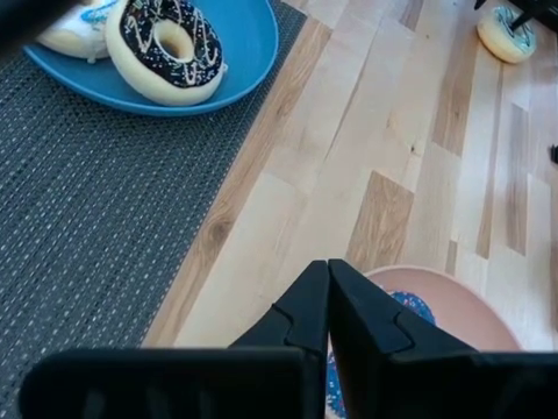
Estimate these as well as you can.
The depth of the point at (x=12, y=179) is 23.7 cm.
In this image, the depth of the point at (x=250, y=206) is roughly 28.2 cm.
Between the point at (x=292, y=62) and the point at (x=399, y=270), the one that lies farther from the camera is the point at (x=292, y=62).
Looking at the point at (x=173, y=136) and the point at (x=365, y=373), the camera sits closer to the point at (x=365, y=373).
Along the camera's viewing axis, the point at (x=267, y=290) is 25.9 cm out.
